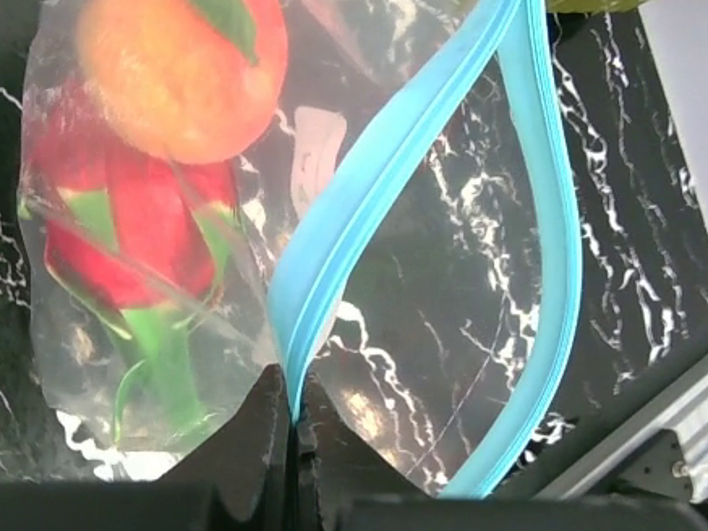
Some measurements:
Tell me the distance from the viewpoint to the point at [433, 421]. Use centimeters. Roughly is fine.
44 cm

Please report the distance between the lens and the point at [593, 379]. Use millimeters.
530 mm

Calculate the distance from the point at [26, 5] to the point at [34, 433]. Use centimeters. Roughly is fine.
23 cm

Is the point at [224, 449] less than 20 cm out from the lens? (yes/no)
Yes

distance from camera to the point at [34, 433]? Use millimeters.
311 mm

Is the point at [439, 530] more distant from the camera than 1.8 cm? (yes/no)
Yes

